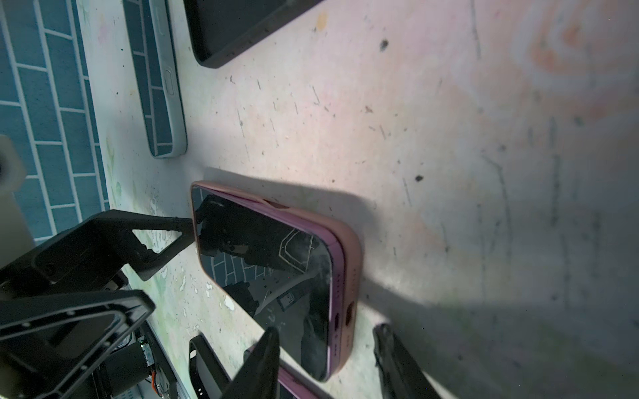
The sideways direction that takes the gripper away from the pink-rimmed phone @ (x=276, y=255) is right.
In the camera's frame, moving the pink phone case @ (x=331, y=230) to where the pink-rimmed phone @ (x=276, y=255) is takes 1.0 in left, 0.5 in down and 0.4 in forward.
